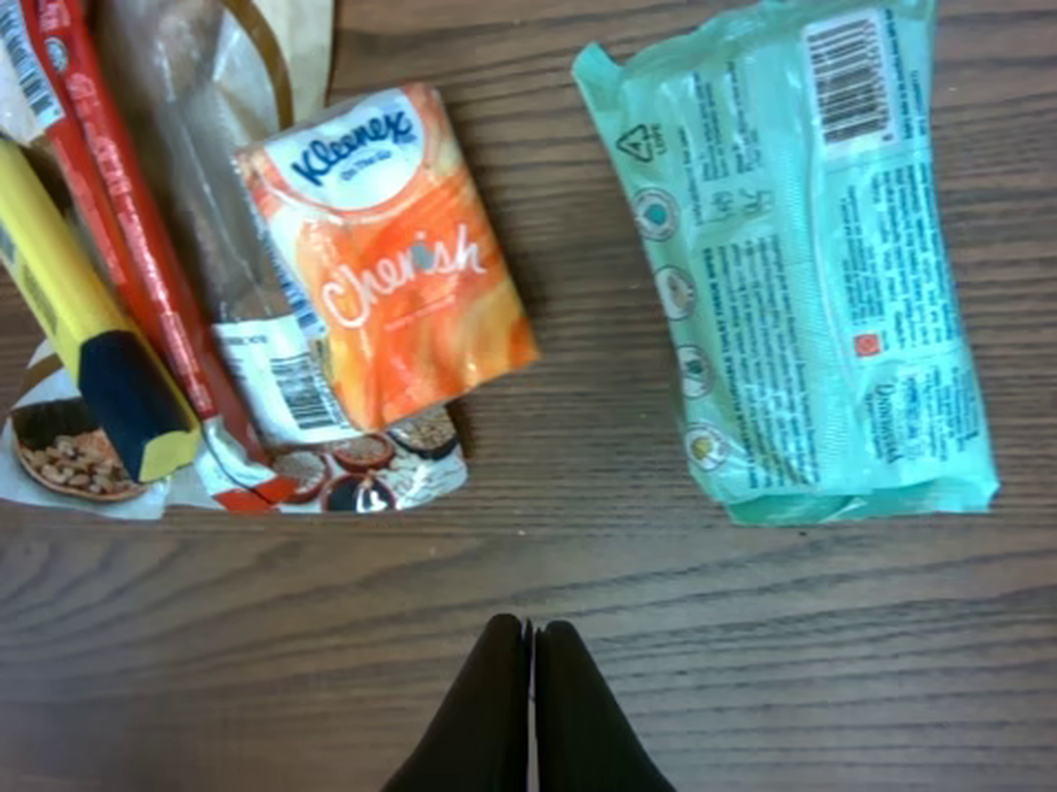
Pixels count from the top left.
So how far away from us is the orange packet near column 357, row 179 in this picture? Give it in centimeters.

16.6

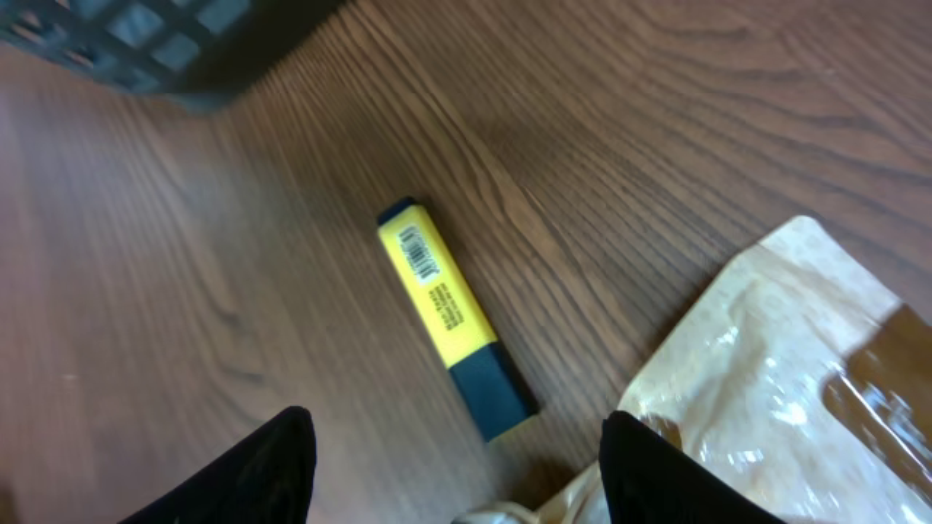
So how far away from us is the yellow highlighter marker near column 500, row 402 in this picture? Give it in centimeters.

18.4

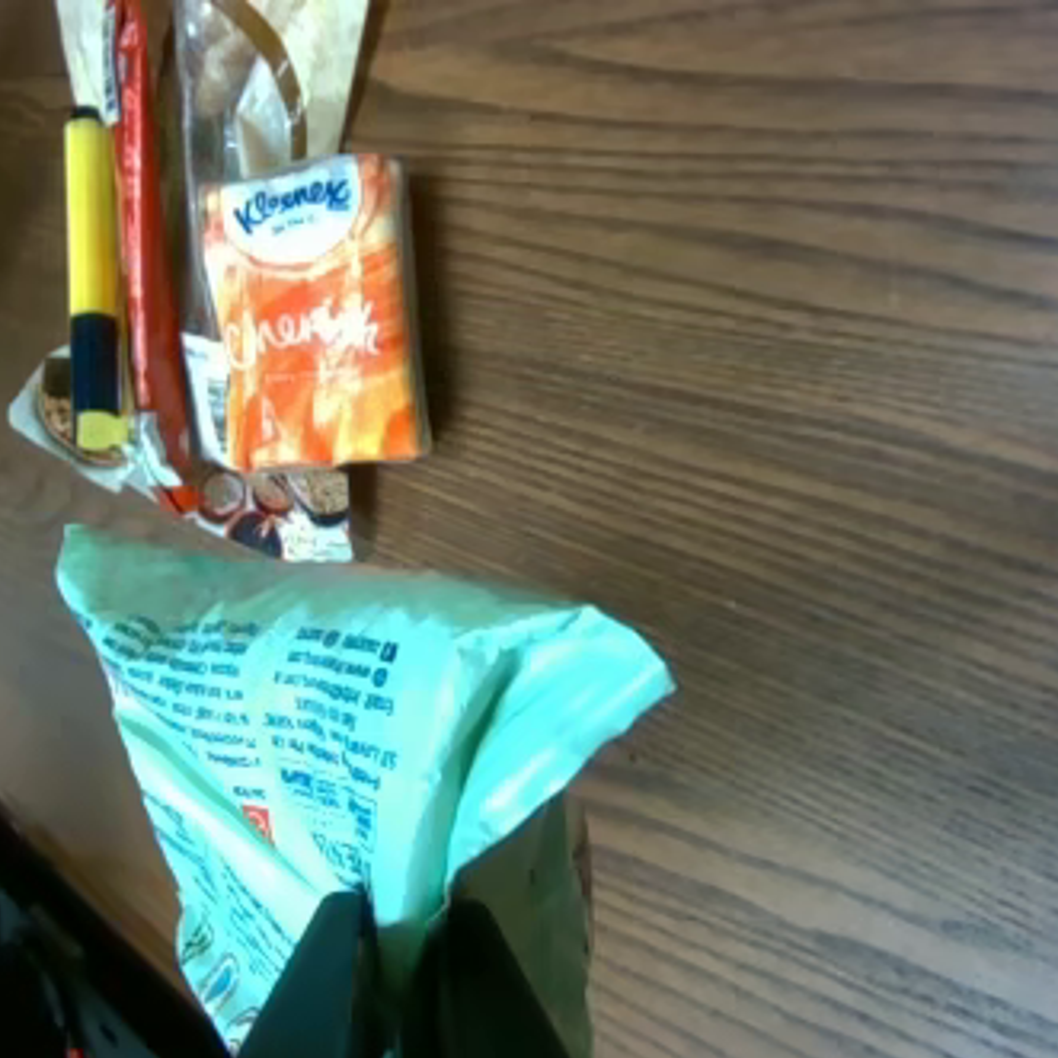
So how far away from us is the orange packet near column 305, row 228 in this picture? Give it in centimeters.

25.4

